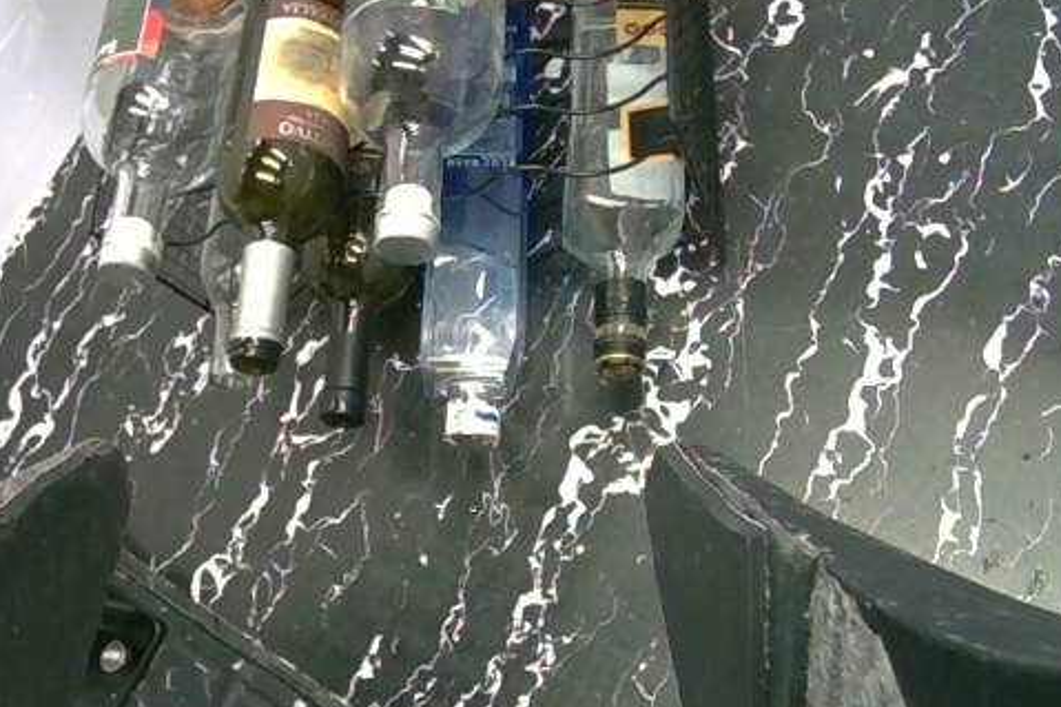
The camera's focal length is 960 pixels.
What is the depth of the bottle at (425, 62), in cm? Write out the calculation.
Actual size: about 8.5 cm
Opposite edges: (347, 59), (502, 66)
Apparent size = sqrt((502 - 347)^2 + (66 - 59)^2) = 155 px
Distance = focal length * actual size / apparent size = 960 * 8.5 / 155 = 52.6 cm
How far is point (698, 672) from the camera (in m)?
0.12
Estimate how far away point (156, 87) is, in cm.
57.2
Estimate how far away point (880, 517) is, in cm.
50.1
